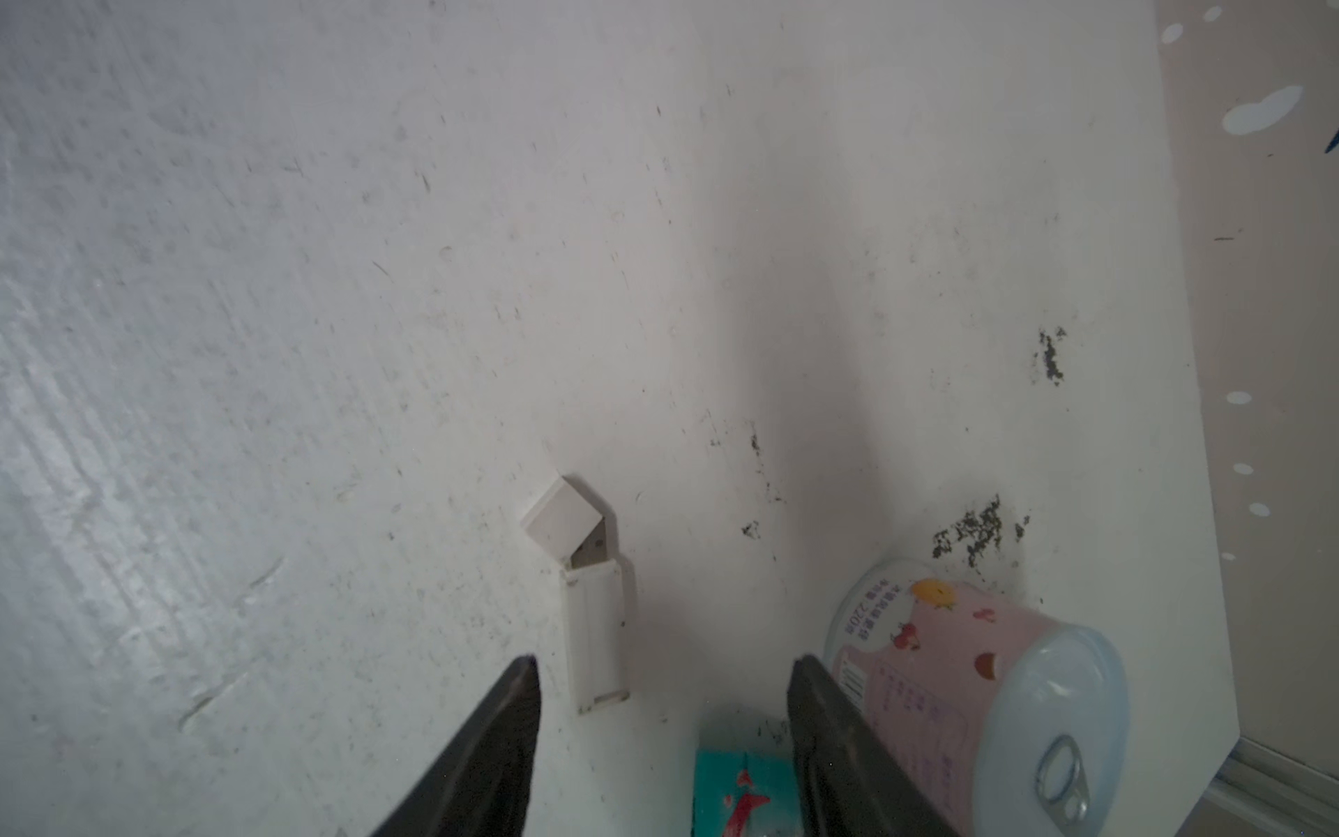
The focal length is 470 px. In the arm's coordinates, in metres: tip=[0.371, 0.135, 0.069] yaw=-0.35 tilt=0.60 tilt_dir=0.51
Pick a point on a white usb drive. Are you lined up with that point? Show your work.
White usb drive: pixel (594, 637)
Where the gripper would land, going straight down: (601, 595)
Offset right in the image ≈ -0.002 m
Offset up in the image ≈ -0.012 m
Image right, in the arm's axes = (cos(yaw), sin(yaw)) = (cos(-0.35), sin(-0.35)) = (0.939, -0.343)
Image up, in the arm's axes = (-sin(yaw), cos(yaw)) = (0.343, 0.939)
Move = offset right * image right + offset up * image up = -0.002 * (0.939, -0.343) + (-0.012) * (0.343, 0.939) = (-0.006, -0.011) m
New position = tip + move = (0.371, 0.135) + (-0.006, -0.011) = (0.365, 0.124) m
Length of the move = sqrt((-0.006)^2 + (-0.011)^2) = 0.013 m
Lined up (within 0.02 m)? 0.013 < 0.02, so yes
